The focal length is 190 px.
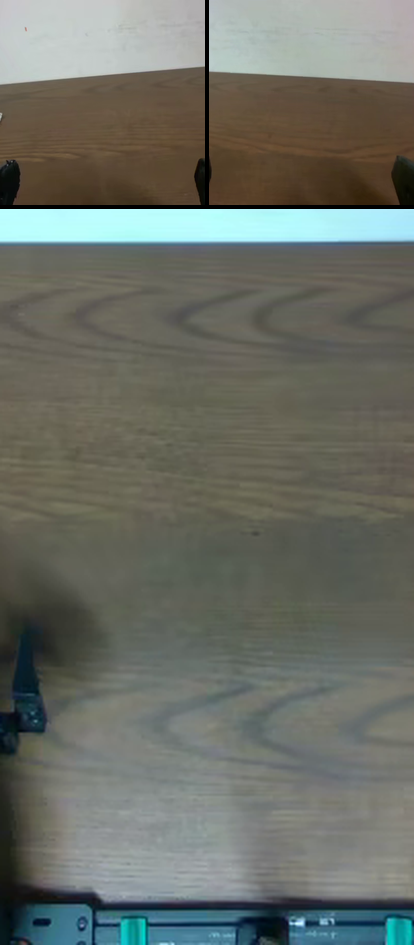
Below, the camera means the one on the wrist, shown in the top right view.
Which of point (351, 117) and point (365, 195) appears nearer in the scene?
point (365, 195)

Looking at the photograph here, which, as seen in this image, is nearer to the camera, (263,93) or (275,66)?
(263,93)

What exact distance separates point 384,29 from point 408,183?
53.3cm

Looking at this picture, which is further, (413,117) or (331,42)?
(331,42)

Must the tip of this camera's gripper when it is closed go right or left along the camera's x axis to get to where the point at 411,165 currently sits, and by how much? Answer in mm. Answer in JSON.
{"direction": "right", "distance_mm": 50}

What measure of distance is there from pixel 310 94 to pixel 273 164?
0.811 feet

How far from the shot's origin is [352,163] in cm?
31.2

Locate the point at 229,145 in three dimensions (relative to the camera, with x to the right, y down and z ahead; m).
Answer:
(-0.149, 0.079, 0.328)

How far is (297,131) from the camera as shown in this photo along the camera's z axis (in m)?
0.373

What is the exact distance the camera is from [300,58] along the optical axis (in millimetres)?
568

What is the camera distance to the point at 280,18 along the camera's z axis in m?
0.512

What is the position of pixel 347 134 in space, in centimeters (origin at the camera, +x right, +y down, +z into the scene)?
(7.1, 6.4, 37.5)

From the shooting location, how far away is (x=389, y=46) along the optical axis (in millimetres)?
557

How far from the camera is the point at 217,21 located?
532 mm

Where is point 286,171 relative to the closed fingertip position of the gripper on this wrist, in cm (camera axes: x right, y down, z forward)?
(-3.5, 7.5, 19.5)

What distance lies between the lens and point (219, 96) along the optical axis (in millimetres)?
480

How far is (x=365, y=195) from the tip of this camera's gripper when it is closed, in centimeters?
21.1

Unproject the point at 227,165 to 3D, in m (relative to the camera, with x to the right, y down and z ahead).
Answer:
(-0.136, 0.103, 0.293)

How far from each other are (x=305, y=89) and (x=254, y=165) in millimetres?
288

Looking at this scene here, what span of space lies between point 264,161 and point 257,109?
0.162m

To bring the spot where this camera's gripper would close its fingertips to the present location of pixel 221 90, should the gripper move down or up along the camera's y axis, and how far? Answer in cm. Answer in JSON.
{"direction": "up", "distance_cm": 6.7}

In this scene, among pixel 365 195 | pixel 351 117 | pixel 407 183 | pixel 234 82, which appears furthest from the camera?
pixel 234 82

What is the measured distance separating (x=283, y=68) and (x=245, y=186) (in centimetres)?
39.9

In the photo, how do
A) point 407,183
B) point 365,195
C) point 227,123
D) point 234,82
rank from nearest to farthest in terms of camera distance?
1. point 407,183
2. point 365,195
3. point 227,123
4. point 234,82

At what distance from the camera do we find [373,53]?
1.859 feet

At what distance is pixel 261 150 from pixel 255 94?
0.210 meters

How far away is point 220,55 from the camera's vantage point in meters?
0.589
